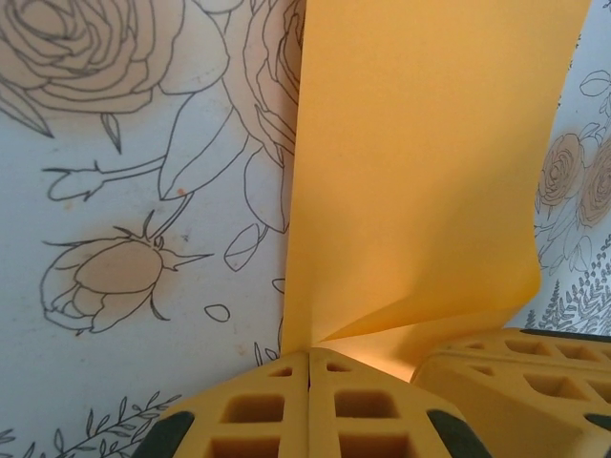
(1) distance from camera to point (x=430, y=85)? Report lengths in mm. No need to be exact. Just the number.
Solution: 87
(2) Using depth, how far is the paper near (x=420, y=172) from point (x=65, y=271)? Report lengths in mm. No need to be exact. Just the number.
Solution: 79
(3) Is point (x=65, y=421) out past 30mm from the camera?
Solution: Yep.
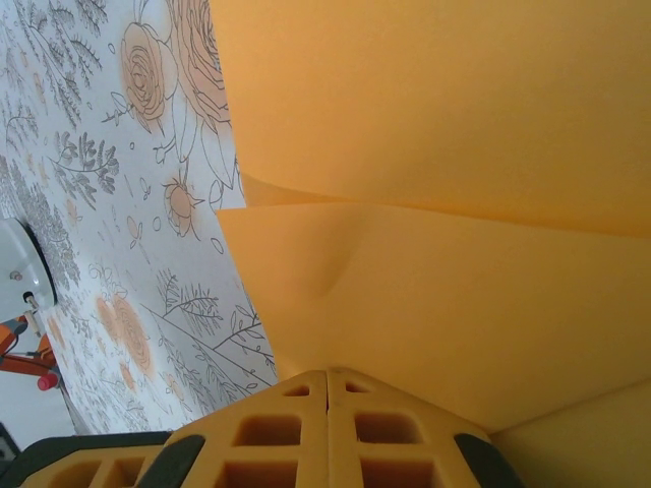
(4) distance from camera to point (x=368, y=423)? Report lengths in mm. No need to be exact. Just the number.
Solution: 73
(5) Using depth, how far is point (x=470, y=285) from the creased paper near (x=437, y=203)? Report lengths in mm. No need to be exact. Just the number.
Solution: 13
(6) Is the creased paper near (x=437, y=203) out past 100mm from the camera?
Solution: Nope.
